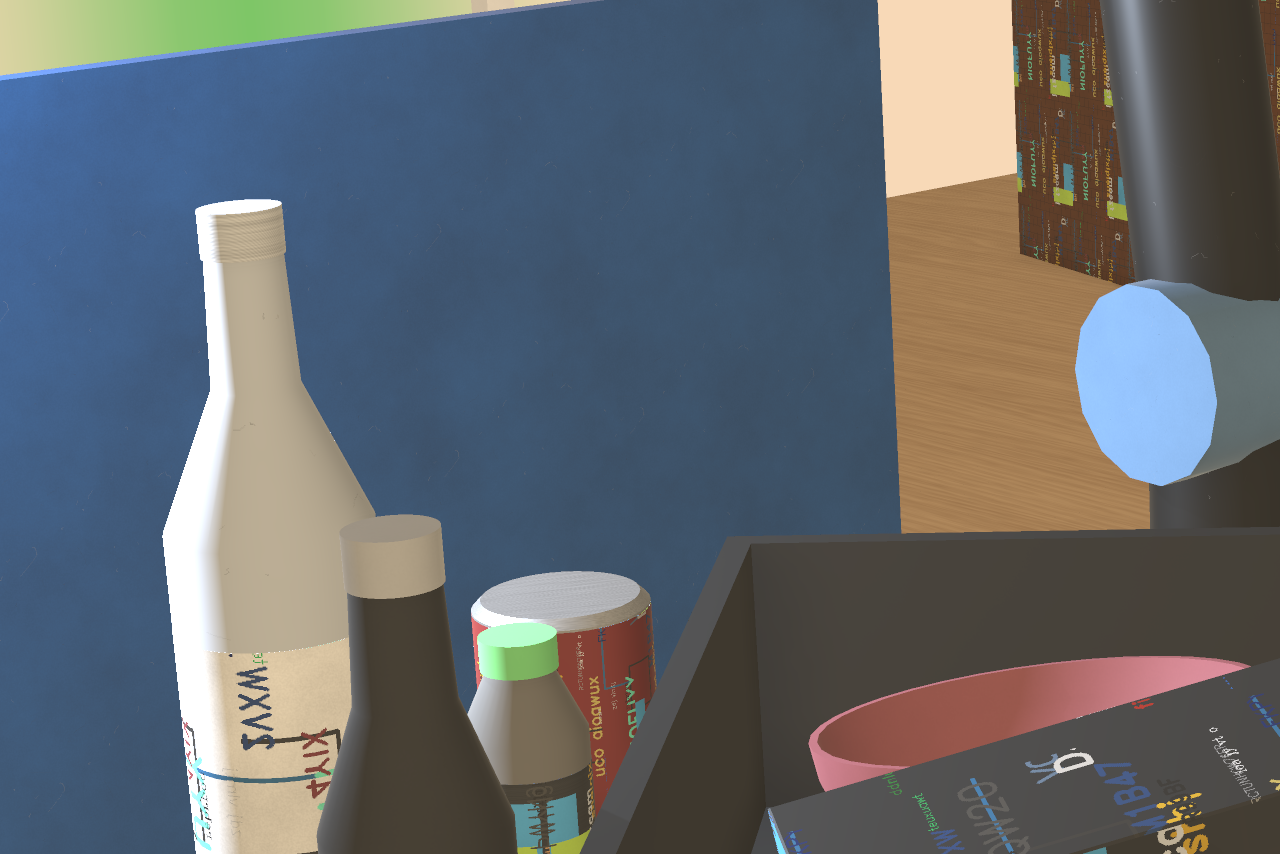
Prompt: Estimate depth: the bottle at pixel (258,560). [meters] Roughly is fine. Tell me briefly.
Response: That's 1.02 m.

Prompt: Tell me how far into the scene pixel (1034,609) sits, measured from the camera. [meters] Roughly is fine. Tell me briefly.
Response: Somewhere near 1.21 m.

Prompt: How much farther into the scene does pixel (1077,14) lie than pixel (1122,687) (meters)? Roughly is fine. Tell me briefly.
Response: Close to 4.71 m.

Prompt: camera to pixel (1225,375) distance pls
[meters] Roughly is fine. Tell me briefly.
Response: Depth: 1.21 m.

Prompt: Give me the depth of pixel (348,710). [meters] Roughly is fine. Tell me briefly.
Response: 1.04 m.

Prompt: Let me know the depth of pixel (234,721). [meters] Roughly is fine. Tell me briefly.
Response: Around 1.03 m.

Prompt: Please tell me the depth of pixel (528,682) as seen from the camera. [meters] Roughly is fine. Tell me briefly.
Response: It's 1.10 m away.

